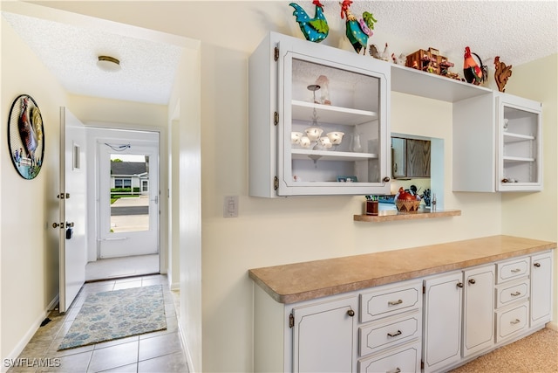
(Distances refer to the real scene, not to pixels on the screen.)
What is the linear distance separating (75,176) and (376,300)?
332cm

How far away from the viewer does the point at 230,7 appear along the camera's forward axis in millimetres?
1655

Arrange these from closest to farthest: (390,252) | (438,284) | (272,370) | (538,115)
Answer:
(272,370), (438,284), (390,252), (538,115)

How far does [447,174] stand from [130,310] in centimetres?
345

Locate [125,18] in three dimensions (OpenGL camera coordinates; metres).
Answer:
(-0.80, 0.87, -1.44)

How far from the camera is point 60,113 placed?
276cm

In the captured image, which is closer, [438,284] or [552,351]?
[438,284]

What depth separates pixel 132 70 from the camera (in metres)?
2.77

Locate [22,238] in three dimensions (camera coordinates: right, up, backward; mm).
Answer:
(-2049, -418, -2211)

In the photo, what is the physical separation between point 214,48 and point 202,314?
154 centimetres

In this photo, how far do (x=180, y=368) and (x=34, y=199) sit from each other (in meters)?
1.93

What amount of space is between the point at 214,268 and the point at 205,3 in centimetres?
154

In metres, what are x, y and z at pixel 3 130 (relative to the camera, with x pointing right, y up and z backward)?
(-1.95, 0.39, -1.96)

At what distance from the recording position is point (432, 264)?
1.81 meters

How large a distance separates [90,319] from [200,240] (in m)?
2.04

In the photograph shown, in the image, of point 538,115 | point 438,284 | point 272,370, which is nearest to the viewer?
point 272,370

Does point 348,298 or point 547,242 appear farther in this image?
point 547,242

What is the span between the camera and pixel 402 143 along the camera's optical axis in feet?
7.99

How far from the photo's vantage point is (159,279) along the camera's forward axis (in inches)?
151

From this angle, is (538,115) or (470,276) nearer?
(470,276)

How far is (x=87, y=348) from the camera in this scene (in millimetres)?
2273

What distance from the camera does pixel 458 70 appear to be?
2615 millimetres

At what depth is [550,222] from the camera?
2590 mm
